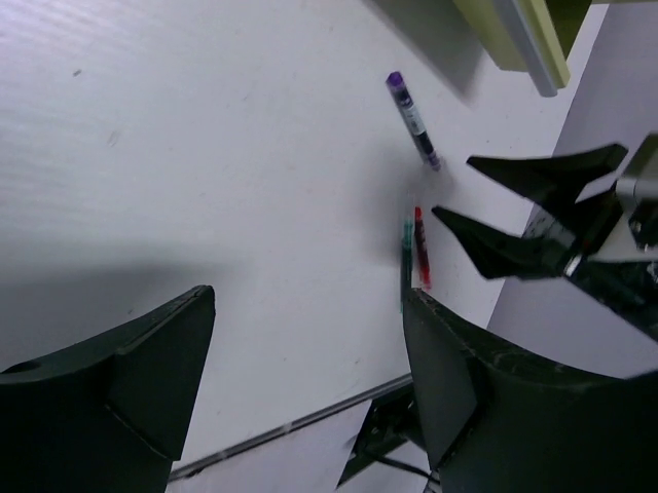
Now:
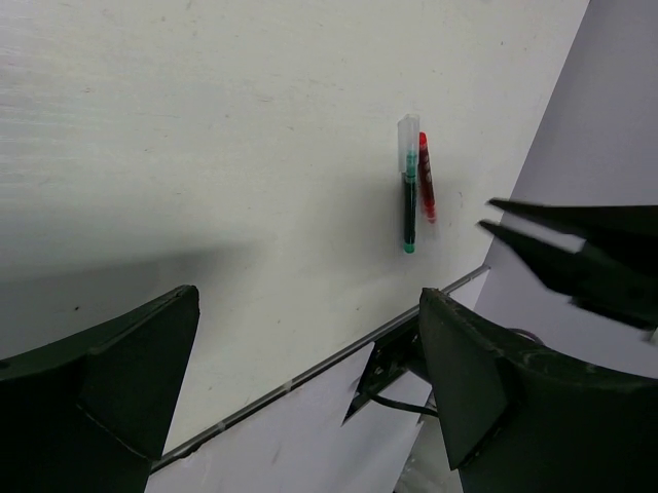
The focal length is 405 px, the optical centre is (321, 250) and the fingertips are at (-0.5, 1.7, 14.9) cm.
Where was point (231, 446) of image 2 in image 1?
[231, 477]
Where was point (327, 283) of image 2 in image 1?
[329, 331]
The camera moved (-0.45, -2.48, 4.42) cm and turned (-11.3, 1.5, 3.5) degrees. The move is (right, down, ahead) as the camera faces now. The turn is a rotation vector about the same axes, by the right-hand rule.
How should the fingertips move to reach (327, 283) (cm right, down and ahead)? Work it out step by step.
Same point in image 1: (329, 331)
Lens distortion: small
Without the rotation = (329, 331) rotated by (11.3, -1.5, -3.5) degrees = (321, 250)
Shift in y = 250 − 283 = -33 px
Pixels from centre = 250 − 250 = 0 px
Depth = (focal length × move down − pixels from centre × move ahead) ÷ shift = (405 × (-2.48) − 0 × 4.42) ÷ (-33) = (-1004.4 − 0) ÷ (-33) = -1004.4 ÷ (-33) = 30.4 cm
Right of the camera = (x − centre x) × depth ÷ focal length = (327 − 321) × 30.4 ÷ 405 = 0.5 cm
Down from the camera = (y − centre y) × depth ÷ focal length = (283 − 250) × 30.4 ÷ 405 = 2.5 cm
From the fingertips = (right, down, depth) − fingertips = (0.5, 2.5, 30.4) − (-0.5, 1.7, 14.9) = (1.0, 0.8, 15.5) cm
Would closing now pinch that exact spot? no
